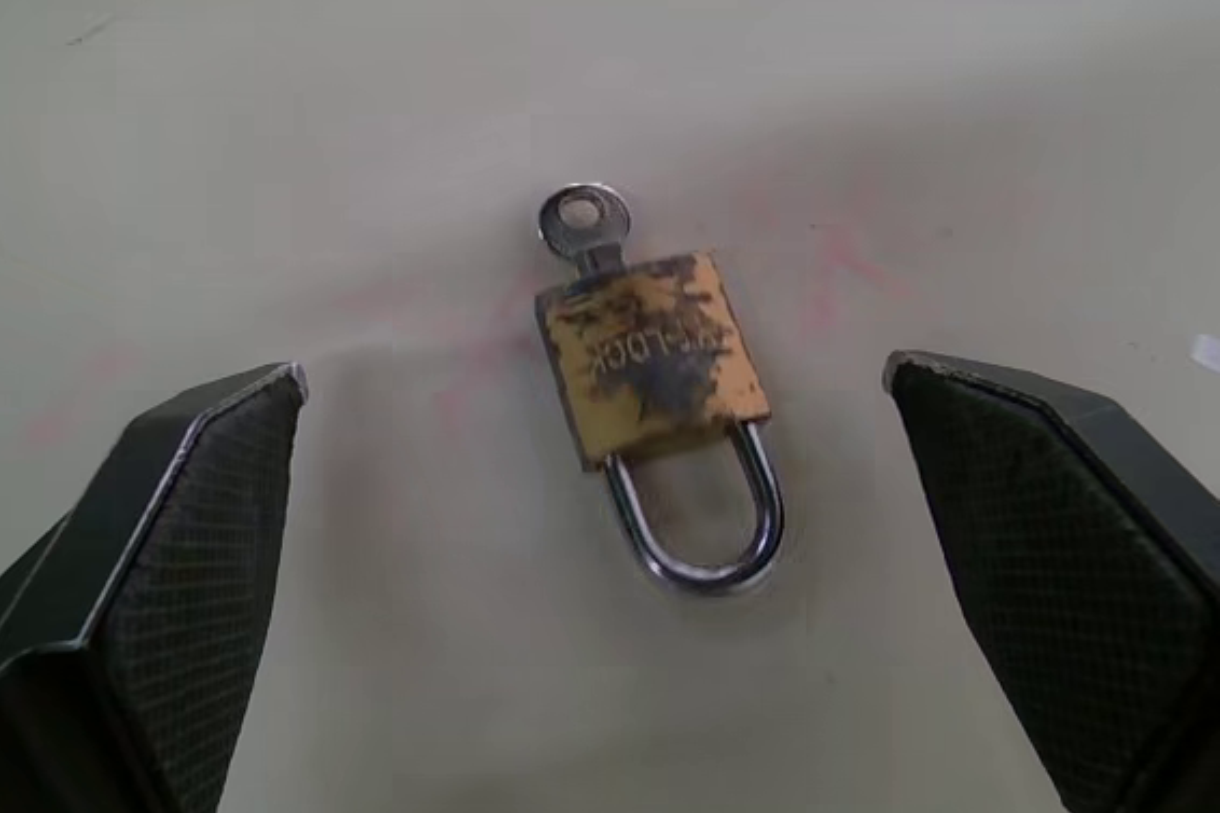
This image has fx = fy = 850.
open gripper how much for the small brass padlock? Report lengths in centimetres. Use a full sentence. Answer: The estimated width of the small brass padlock is 2.3 centimetres.
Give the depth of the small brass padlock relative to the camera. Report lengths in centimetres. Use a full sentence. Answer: The range from the camera to the small brass padlock is 10.1 centimetres.
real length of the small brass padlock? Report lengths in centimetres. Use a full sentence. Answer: The object referred to as the small brass padlock is roughly 5.8 centimetres long.
